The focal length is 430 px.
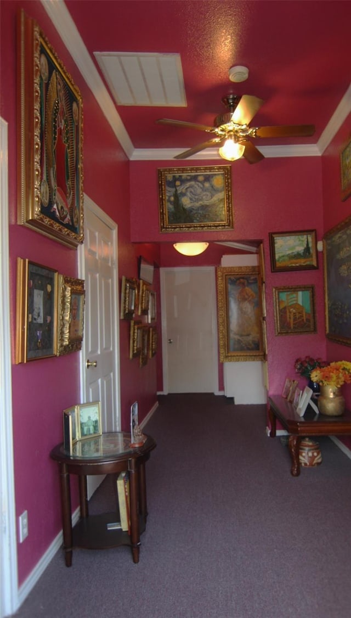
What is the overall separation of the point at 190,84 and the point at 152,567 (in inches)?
127

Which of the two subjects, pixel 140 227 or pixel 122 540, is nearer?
pixel 122 540

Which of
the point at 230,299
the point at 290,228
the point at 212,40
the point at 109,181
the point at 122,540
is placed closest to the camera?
the point at 122,540

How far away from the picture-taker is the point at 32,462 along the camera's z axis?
2.14 m

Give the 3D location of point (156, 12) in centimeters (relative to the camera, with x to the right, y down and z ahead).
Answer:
(-11, -174, 254)

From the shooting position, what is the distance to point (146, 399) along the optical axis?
552 centimetres

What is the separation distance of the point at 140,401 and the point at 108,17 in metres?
3.80

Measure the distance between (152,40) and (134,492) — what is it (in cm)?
274

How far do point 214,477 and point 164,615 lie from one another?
1.67m

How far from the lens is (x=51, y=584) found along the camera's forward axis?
2123 mm

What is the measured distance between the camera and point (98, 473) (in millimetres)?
2197

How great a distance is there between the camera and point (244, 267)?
21.2 ft

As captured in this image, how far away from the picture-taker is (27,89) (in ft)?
6.52

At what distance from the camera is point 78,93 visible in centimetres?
274

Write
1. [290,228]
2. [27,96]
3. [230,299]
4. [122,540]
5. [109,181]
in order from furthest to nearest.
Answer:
[230,299], [290,228], [109,181], [122,540], [27,96]

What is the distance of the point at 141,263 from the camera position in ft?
17.3

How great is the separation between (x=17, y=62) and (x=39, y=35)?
211 mm

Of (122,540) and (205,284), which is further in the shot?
(205,284)

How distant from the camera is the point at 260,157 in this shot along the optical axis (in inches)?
140

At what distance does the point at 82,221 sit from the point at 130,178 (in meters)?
2.12

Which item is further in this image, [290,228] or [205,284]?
[205,284]

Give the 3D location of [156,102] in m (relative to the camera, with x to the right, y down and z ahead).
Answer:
(-0.16, -1.69, 3.55)

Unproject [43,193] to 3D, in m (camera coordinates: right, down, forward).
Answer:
(-0.64, -0.56, 2.12)
